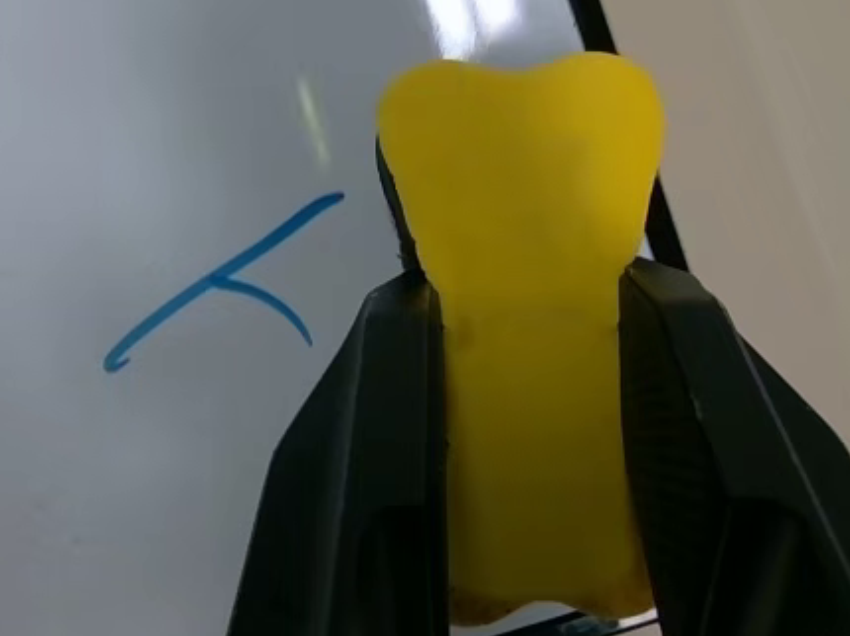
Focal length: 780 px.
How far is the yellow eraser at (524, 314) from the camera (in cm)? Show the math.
Actual size ≈ 6.0 cm
Edge pixels: (518, 69), (533, 600)
Size in the image = sqrt((533 - 518)^2 + (600 - 69)^2) = 531 px
Depth = focal length * actual size / size in the image = 780 * 6.0 / 531 = 8.8 cm
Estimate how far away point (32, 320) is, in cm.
13.5
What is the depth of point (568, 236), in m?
0.091
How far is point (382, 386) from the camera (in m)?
0.071
